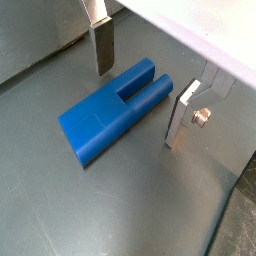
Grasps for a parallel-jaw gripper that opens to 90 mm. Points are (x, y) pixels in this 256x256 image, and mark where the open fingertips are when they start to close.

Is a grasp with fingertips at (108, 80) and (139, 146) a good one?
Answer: Yes

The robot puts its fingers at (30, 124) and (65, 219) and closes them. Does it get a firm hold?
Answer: No

